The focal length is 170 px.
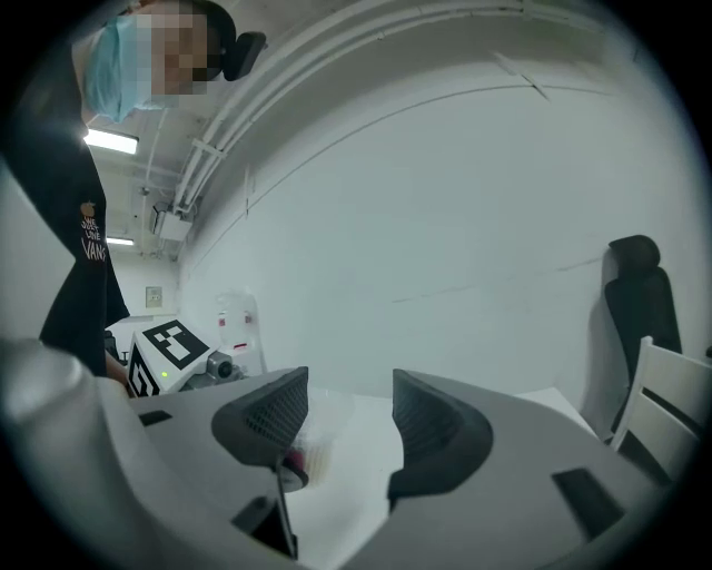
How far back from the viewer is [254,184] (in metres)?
1.385

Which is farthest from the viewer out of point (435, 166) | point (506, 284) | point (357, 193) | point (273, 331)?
point (273, 331)

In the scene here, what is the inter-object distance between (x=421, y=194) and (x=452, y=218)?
18.2cm

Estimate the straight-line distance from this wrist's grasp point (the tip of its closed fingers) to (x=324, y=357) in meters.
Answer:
0.884

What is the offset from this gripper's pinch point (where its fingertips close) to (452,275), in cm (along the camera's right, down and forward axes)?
(40.0, -9.5, 51.3)

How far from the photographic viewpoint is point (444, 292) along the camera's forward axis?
63.2 cm

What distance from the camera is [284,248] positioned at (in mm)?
1081

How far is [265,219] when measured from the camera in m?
1.216

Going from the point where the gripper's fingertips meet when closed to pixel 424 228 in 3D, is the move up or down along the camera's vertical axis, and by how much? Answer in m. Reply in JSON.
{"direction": "up", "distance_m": 0.300}

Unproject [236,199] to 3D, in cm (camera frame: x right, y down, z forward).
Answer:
(-130.8, -95.3, 151.0)

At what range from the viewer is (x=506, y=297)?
51.5cm

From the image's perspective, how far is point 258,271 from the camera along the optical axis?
1.225 m

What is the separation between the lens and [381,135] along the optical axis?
2.518 feet

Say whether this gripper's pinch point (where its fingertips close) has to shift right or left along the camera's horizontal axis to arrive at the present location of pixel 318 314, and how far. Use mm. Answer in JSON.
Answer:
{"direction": "left", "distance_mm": 195}

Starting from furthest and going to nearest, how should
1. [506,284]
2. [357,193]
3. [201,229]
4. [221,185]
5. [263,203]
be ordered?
[201,229] > [221,185] > [263,203] > [357,193] > [506,284]

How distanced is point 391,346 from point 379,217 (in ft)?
1.996

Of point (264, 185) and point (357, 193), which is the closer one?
point (357, 193)

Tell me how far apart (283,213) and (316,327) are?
2.778ft

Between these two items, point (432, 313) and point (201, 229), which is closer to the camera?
point (432, 313)

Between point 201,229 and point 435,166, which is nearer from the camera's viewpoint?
point 435,166

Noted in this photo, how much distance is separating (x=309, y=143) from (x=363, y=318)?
1335 millimetres

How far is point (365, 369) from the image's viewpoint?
780 millimetres

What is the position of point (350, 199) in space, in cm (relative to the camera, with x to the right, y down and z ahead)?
(-2.0, -46.5, 84.6)

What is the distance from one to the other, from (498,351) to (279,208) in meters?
1.537

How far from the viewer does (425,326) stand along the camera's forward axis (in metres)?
0.663

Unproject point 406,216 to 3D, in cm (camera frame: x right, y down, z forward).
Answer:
(23.6, -31.5, 71.0)

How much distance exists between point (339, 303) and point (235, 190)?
1903 mm
